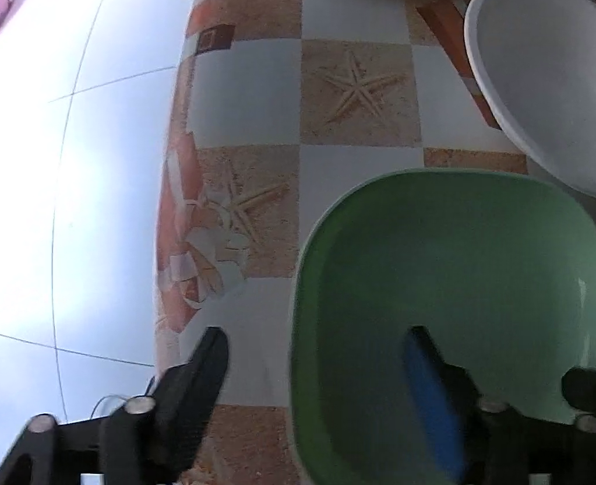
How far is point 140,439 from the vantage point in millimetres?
63

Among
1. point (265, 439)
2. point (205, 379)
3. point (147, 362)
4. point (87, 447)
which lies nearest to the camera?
point (87, 447)

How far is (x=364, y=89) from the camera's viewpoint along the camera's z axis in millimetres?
177

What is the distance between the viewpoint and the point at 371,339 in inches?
5.81

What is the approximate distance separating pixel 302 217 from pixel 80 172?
0.884 metres

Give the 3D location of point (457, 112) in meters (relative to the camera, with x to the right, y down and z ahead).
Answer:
(0.085, -0.071, 0.171)

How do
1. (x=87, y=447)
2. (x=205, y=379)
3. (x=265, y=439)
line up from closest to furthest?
(x=87, y=447)
(x=205, y=379)
(x=265, y=439)

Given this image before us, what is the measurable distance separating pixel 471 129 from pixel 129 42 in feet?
3.345

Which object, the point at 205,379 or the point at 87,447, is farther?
the point at 205,379

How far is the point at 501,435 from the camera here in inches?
2.34

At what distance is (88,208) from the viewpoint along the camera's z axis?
80.5 centimetres

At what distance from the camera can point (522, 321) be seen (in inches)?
5.46

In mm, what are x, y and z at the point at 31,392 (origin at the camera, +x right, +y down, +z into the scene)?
(-828, 457, 807)

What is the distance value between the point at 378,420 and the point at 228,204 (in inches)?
5.00

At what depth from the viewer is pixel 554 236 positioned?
12.9 cm

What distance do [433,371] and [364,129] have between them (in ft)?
0.420

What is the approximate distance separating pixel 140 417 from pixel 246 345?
106 mm

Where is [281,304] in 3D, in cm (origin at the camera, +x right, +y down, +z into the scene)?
(-0.8, 3.0, 17.3)

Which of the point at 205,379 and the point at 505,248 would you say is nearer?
the point at 205,379

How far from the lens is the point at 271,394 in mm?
171

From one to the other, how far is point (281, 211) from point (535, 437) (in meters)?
0.146

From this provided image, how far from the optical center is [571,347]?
5.05 inches

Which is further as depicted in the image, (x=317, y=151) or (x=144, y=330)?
(x=144, y=330)
